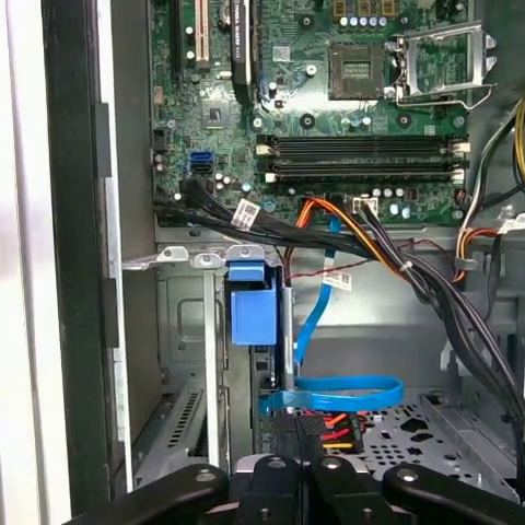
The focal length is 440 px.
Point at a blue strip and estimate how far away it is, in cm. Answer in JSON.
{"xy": [301, 398], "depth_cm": 20.5}
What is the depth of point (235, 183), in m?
0.338
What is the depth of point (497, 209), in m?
0.351
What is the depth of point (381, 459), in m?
0.278
